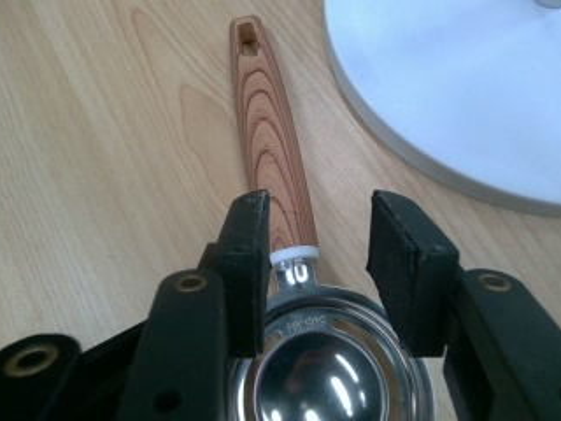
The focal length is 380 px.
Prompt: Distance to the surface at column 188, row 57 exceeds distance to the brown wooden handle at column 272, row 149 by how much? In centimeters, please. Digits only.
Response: 4.3

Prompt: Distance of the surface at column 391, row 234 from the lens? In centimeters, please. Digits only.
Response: 8.3

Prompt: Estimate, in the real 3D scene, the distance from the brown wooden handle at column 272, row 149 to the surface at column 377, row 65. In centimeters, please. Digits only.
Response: 6.2

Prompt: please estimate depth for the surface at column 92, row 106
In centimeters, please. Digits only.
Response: 18.8

